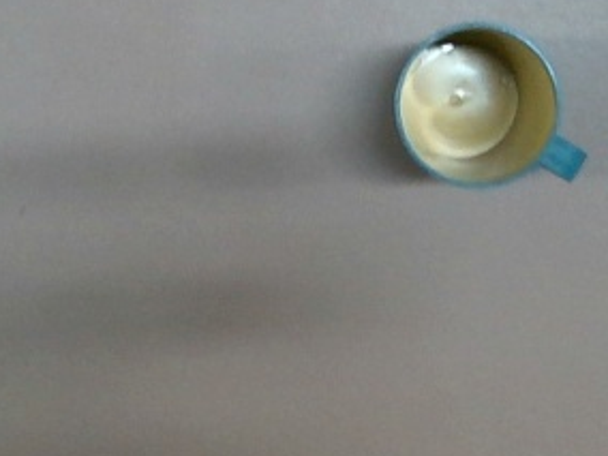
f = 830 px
Operator: How far does point (465, 103) sit from point (142, 46) in mm? Reply in plain English.
Robot: About 200 millimetres, straight-line.
Operator: Quick one: depth of point (142, 46) in mm? Reply in plain English.
Robot: Approximately 507 millimetres.
Operator: distance camera point (542, 444)
Give it in mm. Reply in plain English.
Robot: About 536 millimetres.
Operator: Distance of point (465, 103) from the lens in mm? Reply in plain English.
Robot: Somewhere near 497 millimetres.
